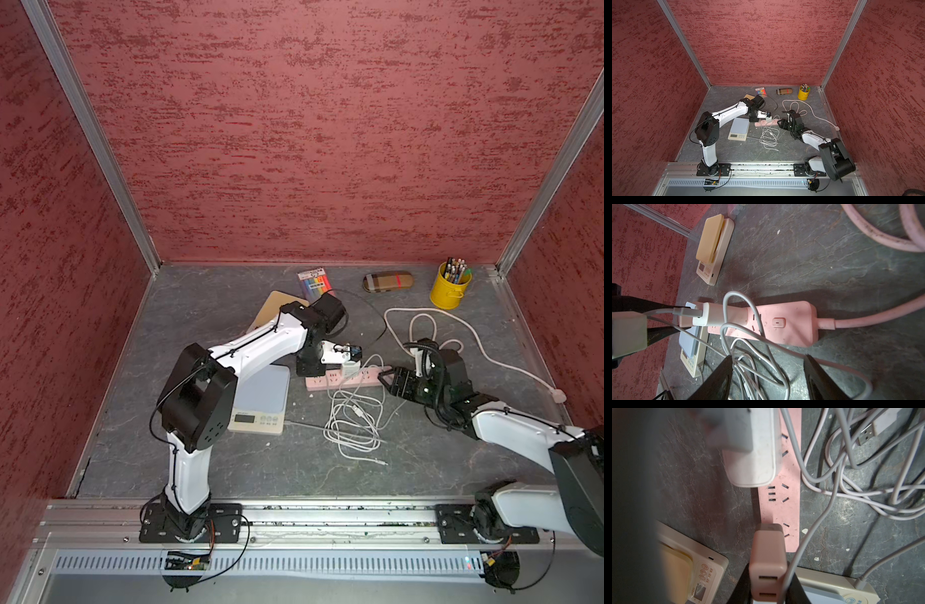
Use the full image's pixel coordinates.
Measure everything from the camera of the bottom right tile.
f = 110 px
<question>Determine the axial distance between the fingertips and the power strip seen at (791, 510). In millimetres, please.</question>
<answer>42 mm forward.</answer>
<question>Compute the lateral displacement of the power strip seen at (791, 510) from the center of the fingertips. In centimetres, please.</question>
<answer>Maybe 2.6 cm to the right.</answer>
